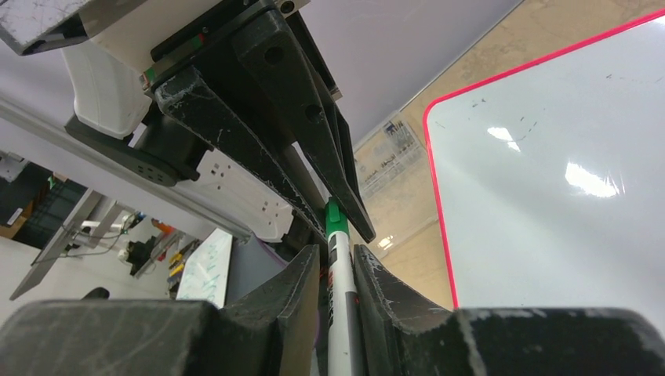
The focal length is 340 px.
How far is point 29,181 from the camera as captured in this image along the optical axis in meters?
1.041

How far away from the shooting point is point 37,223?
2.351 m

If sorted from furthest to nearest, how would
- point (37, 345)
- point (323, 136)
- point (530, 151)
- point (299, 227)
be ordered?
point (299, 227), point (530, 151), point (323, 136), point (37, 345)

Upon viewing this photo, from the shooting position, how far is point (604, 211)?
30.0 cm

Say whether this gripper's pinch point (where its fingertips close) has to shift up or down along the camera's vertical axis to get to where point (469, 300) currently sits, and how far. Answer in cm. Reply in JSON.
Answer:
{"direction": "down", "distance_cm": 9.8}

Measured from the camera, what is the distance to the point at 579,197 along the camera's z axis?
31.3 centimetres

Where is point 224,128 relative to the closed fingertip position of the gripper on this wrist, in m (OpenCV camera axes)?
(-0.048, -0.054, 0.000)

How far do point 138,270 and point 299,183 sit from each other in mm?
1724

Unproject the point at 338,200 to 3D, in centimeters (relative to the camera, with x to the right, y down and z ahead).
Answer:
(0.0, 0.4, 18.0)

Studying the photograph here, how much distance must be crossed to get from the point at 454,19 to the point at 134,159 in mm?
688

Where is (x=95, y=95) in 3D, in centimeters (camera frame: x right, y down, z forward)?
(-23.4, -9.4, 32.3)

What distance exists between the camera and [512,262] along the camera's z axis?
0.356 metres

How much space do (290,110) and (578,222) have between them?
30.1 cm

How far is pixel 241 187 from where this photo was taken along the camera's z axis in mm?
496

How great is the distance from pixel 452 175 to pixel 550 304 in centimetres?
16.5

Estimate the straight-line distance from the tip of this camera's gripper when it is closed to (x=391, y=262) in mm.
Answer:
444

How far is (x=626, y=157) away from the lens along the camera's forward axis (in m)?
0.287

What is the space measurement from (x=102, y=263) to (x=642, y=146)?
2.846 meters

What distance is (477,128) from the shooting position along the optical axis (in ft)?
1.231

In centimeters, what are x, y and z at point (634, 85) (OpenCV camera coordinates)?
(24.7, -8.9, 28.1)

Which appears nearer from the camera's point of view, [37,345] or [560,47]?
[37,345]

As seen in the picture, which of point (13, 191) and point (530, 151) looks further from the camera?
point (13, 191)

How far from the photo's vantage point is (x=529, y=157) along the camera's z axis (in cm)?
34.0

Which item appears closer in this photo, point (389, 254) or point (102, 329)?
point (102, 329)

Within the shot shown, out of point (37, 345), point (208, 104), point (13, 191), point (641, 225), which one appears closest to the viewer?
point (37, 345)

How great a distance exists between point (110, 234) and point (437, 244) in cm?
116.6

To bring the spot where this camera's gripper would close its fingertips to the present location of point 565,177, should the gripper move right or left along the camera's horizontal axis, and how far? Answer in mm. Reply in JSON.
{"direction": "right", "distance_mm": 216}
